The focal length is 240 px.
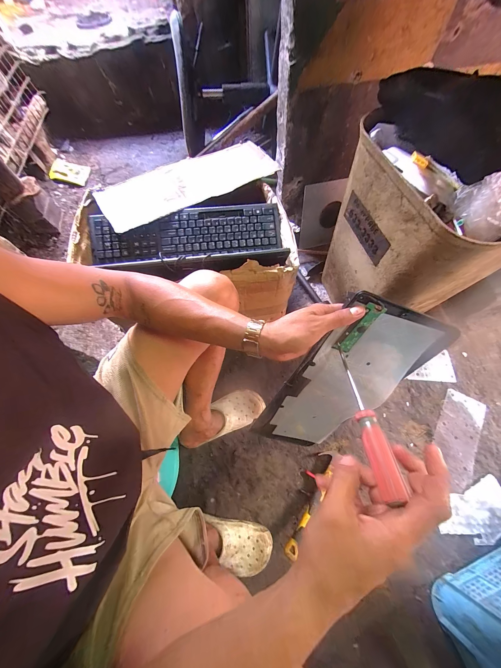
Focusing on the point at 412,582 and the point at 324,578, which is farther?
the point at 412,582

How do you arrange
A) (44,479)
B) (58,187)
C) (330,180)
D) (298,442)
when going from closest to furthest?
(44,479), (298,442), (330,180), (58,187)

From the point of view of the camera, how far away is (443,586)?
0.561m

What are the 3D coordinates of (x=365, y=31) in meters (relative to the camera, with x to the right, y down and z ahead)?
(0.233, -0.610, 0.474)

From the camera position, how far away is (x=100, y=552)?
0.261 metres

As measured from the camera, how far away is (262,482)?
676 millimetres

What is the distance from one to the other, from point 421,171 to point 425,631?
97.3cm

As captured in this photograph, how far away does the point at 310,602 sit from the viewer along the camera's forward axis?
0.593 ft

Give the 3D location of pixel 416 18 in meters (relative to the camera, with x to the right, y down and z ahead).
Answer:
(0.336, -0.639, 0.476)

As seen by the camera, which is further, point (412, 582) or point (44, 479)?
point (412, 582)

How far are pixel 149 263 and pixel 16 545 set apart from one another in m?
0.422

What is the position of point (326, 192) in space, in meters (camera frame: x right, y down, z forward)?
(0.263, -0.494, 0.820)

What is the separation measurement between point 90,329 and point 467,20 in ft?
3.762

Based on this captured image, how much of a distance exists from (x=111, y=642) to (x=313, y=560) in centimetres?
27.6

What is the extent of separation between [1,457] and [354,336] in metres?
0.411

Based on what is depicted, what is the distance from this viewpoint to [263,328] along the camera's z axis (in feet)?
1.070

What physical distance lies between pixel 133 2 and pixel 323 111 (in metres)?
1.577

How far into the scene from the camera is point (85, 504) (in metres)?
0.273

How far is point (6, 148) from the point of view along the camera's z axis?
799 millimetres

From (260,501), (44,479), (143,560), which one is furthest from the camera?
(260,501)

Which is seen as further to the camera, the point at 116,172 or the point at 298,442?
the point at 116,172

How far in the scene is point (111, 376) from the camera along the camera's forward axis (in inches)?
17.01

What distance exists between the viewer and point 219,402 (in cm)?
72.1
